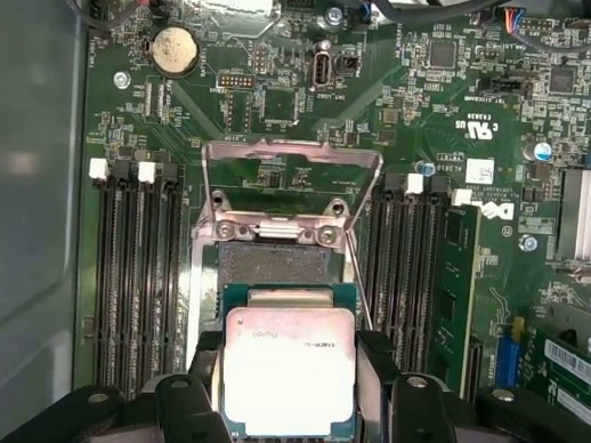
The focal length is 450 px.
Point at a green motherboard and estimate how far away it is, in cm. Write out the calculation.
Position in the image: (455, 103)
Endpoints: (81, 189), (560, 203)
Apparent size = sqrt((560 - 81)^2 + (203 - 189)^2) = 479 px
Physical size: about 22.6 cm
Distance = focal length * physical size / apparent size = 450 * 22.6 / 479 = 21.2 cm
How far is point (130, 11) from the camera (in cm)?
18.6
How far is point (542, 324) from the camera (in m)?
0.20
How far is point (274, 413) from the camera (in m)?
0.15
